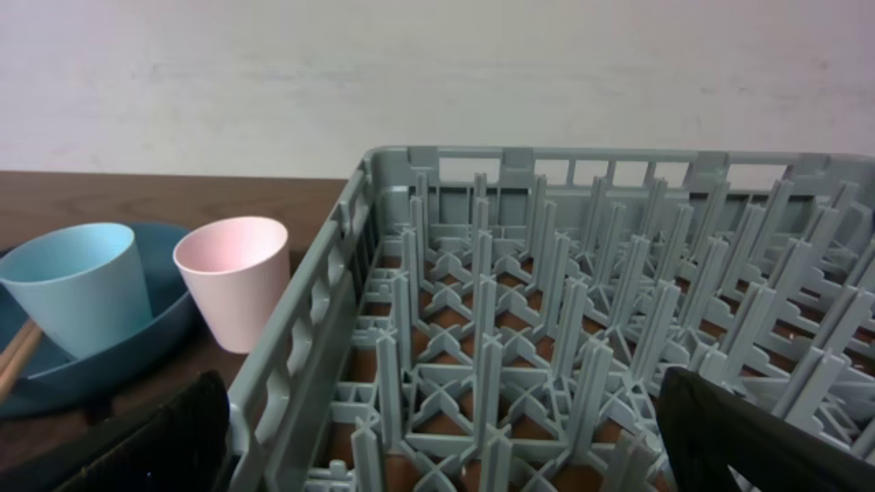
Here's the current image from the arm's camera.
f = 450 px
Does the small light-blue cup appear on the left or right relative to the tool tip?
Left.
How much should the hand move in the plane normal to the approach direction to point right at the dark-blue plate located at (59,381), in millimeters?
224 mm left; 112 mm down.
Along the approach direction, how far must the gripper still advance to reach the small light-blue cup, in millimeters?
About 210 mm.
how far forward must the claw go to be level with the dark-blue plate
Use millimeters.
About 130 mm.
